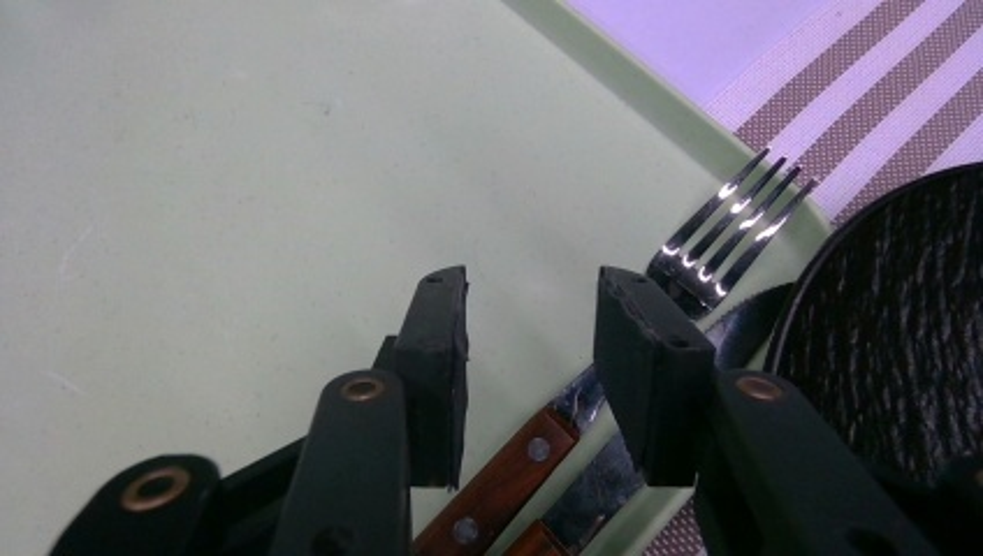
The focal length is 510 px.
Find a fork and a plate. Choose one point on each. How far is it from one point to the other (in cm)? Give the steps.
Fork: at (685, 269), depth ≈ 15.8 cm
Plate: at (879, 332), depth ≈ 13.9 cm
Difference across the image ≈ 5.1 cm
Depth difference = 15.8 - 13.9 = 1.9 cm
Total distance = √(difference across the image² + depth difference²) = √(5.1² + 1.9²) = 5.4 cm
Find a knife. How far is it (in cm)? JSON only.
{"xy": [464, 527], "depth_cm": 12.3}
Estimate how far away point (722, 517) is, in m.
0.06
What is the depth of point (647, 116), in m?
0.18
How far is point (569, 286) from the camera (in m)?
0.16
